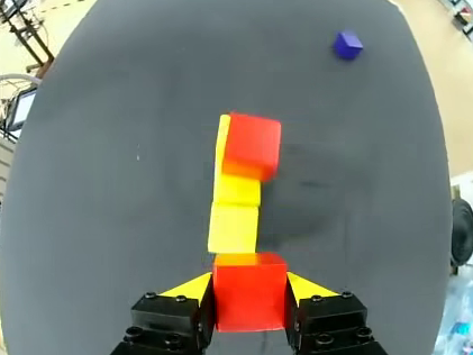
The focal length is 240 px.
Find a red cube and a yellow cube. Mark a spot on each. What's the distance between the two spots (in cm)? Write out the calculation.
Red cube: pixel (252, 152), depth ≈ 12.9 cm
Yellow cube: pixel (234, 222), depth ≈ 14.9 cm
Offset in the image plane ≈ 4.3 cm
Depth offset = 14.9 − 12.9 = 2.0 cm
Distance = √(offset in the image plane² + depth offset²) = √(4.3² + 2.0²) = 4.7 cm
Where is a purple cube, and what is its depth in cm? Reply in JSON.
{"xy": [346, 45], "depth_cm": 28.6}
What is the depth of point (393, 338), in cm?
23.6
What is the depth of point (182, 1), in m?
0.29
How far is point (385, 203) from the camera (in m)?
0.27
